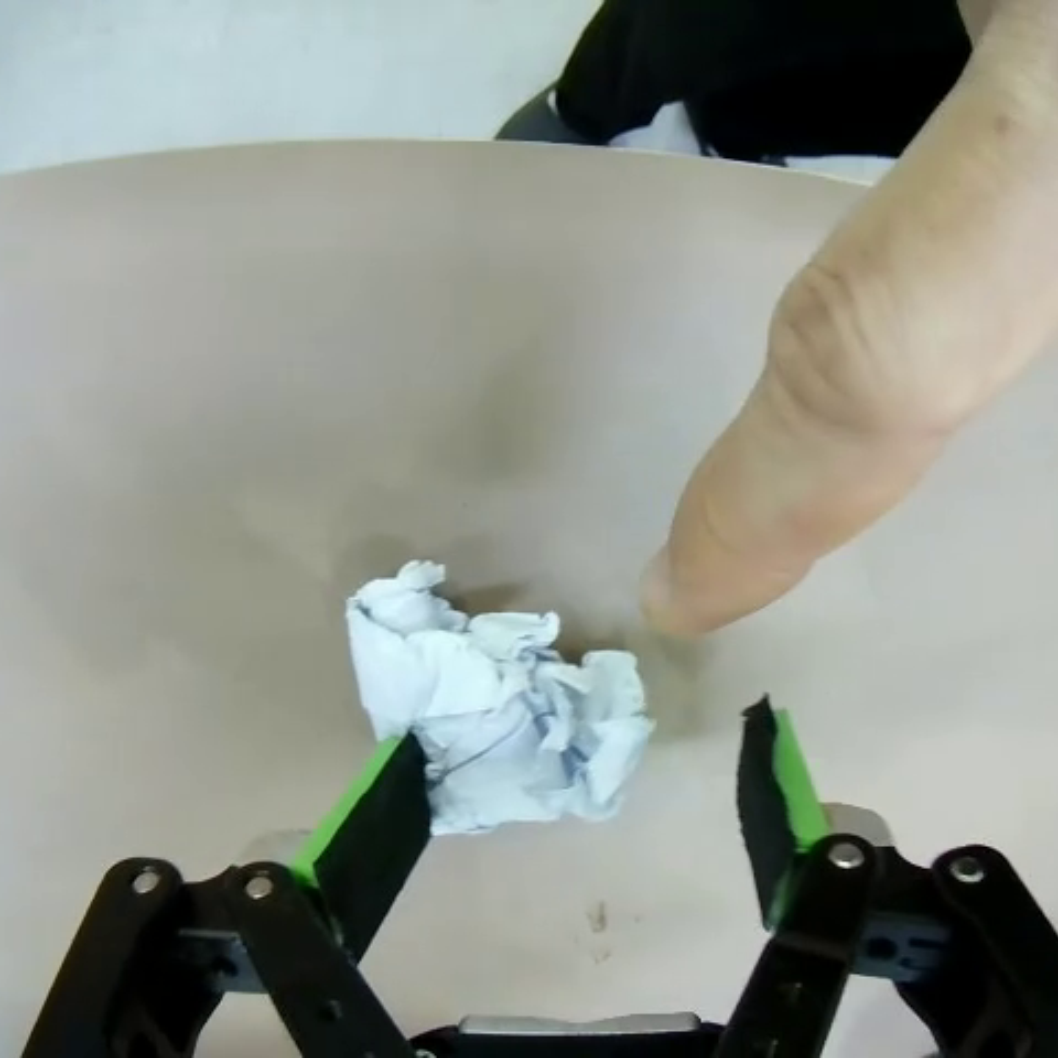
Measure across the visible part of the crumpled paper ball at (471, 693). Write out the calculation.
Physical size ≈ 5.3 cm
Endpoints: (365, 706), (641, 674)
Apparent size = √((641 − 365)² + (706 − 674)²) = 278 px
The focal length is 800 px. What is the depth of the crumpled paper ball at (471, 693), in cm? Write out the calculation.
Distance = focal length × physical size / apparent size = 800 × 5.3 / 278 = 15.3 cm
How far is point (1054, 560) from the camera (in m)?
0.175
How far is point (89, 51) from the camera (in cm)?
79.1
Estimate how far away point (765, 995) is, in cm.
7.2
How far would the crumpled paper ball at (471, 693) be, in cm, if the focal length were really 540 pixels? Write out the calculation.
Distance = focal length × physical size / apparent size = 540 × 5.3 / 278 = 10.3 cm
